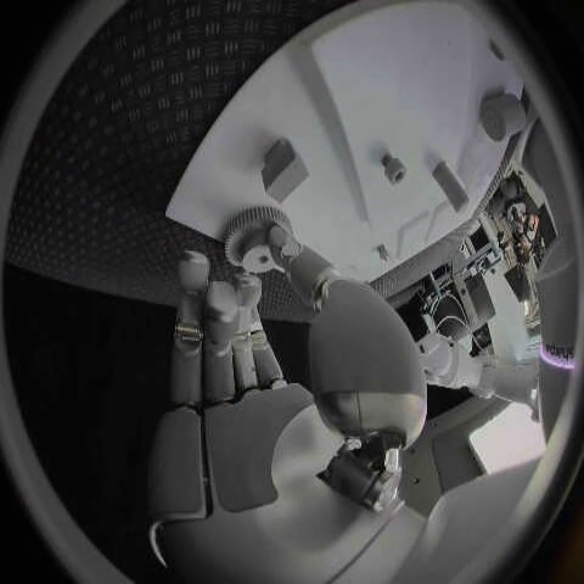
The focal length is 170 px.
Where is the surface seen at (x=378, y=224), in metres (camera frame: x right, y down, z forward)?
(0.110, -0.065, 0.174)

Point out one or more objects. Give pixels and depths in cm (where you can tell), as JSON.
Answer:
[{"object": "small grey gear", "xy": [253, 232], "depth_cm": 12.6}, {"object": "peg", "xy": [392, 166], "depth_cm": 8.0}, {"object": "board", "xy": [402, 73]}, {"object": "small block", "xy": [282, 168], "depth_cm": 7.0}]

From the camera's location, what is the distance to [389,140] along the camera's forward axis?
74 millimetres

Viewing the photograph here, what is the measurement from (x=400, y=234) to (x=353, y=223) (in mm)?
103

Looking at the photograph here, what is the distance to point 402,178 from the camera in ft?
0.269

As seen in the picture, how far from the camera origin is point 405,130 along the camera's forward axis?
0.068m

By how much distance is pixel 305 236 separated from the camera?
0.163m

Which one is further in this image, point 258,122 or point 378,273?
point 378,273

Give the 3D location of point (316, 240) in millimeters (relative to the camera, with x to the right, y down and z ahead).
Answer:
(32, -44, 173)

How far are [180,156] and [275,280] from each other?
176mm

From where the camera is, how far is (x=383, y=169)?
0.093 meters

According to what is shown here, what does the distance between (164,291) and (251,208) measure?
0.465ft

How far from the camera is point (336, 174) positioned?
107mm

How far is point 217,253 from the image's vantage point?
0.485ft

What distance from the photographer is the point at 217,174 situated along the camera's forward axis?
0.085 meters

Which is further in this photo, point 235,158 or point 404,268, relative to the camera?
point 404,268

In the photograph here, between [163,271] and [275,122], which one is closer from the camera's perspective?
[275,122]

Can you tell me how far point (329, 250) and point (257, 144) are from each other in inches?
5.47
